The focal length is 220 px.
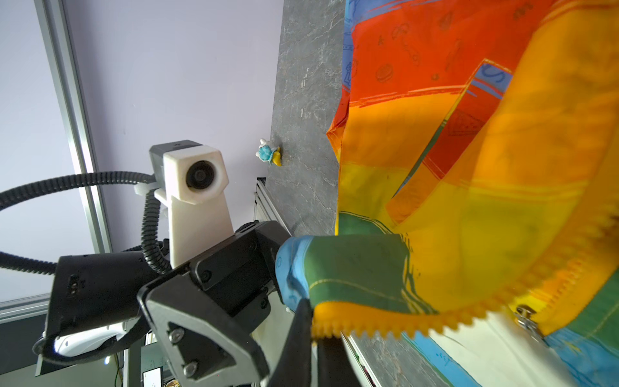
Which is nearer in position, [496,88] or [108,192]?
[496,88]

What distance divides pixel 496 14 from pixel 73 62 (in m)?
0.616

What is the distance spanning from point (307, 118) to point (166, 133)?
14.46 inches

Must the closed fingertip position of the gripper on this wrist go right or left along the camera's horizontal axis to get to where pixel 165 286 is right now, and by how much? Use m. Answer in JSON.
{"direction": "left", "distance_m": 0.086}

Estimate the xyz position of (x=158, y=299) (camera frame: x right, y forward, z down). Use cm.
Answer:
(-8.7, 12.2, 5.9)

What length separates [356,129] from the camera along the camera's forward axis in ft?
0.698

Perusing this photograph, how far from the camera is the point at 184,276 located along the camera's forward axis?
13.5 cm

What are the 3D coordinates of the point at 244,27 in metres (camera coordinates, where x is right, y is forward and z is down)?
(-0.153, 0.486, -0.335)

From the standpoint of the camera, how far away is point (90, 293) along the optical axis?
0.151 metres

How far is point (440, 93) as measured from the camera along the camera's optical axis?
6.23 inches

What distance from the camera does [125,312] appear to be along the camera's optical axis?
16.4 centimetres

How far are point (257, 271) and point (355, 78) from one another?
17.3 centimetres

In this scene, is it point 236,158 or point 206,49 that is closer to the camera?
point 206,49

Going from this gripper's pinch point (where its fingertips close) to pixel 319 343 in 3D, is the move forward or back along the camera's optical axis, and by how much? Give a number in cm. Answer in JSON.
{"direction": "back", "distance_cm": 2.7}

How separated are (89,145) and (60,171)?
0.083 meters

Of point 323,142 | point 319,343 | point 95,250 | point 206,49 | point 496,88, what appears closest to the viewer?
point 319,343

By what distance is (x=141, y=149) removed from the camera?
20.23 inches

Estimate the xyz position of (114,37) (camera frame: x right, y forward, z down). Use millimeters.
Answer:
(-379, 413, -265)

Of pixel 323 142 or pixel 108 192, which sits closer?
pixel 323 142

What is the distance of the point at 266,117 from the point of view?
0.590 meters

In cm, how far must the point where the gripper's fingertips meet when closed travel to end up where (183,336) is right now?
8.6

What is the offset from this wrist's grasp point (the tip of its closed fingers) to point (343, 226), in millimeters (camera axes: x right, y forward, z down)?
(37, 157, -7)

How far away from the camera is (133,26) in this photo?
1.371 feet

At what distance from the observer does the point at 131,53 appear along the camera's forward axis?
0.434 metres

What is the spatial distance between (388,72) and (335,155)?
0.155 meters

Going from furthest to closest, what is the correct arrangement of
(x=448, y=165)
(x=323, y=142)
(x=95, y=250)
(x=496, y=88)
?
1. (x=95, y=250)
2. (x=323, y=142)
3. (x=448, y=165)
4. (x=496, y=88)

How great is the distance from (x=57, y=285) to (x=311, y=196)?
29.9 cm
